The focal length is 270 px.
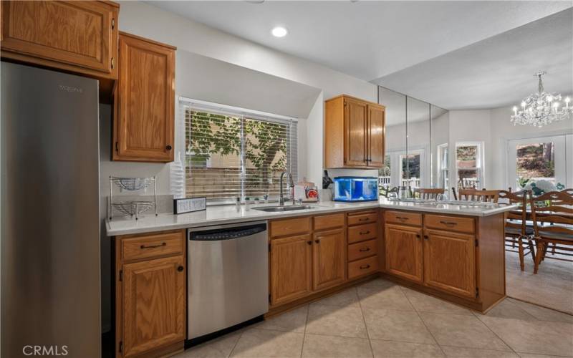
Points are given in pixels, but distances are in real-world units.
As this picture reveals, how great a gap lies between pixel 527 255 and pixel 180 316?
4758mm

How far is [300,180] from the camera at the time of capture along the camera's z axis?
3.57m

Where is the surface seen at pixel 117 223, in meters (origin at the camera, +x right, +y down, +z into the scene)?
(-1.10, 0.29, 1.78)

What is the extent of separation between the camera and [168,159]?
2.11 meters

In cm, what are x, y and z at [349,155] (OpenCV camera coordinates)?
(76, -29, 332)

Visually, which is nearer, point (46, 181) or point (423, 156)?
point (46, 181)

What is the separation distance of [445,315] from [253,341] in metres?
1.61

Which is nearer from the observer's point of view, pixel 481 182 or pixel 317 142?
pixel 317 142

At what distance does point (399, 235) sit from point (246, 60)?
240 cm

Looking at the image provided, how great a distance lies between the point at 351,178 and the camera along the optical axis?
335 cm

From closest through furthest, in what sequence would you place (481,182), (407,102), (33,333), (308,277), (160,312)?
(33,333), (160,312), (308,277), (407,102), (481,182)

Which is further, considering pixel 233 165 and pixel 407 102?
pixel 407 102

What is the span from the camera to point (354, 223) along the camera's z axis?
285 cm

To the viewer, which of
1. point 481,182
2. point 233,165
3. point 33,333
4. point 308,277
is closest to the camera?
point 33,333

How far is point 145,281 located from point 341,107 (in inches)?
106

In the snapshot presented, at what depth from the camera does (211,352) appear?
183 centimetres

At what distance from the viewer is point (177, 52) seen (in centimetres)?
240

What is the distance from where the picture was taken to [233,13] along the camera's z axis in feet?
7.70

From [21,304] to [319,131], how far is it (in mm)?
2996

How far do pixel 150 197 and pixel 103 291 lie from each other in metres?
0.76

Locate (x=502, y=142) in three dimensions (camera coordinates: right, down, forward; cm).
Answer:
(434, -73, 551)

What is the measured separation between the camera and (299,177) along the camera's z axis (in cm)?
357

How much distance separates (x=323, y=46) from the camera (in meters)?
2.96
